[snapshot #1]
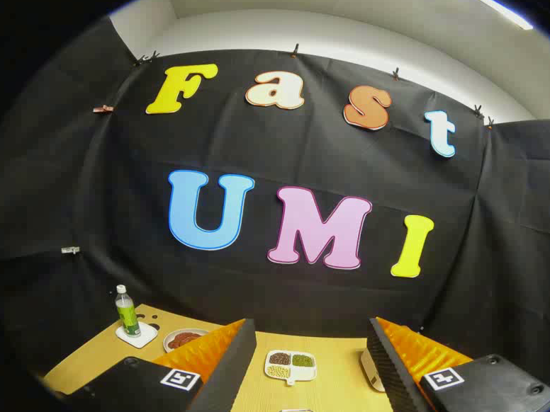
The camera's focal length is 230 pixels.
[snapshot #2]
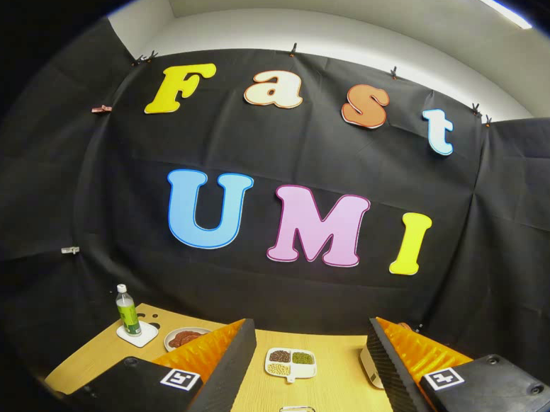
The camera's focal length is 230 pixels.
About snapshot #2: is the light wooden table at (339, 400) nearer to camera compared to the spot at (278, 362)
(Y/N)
Y
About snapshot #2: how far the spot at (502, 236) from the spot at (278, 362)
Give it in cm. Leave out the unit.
104.9
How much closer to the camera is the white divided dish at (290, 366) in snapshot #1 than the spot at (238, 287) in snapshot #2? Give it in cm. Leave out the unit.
32.1
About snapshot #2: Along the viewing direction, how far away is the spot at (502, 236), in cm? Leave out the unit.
61.7
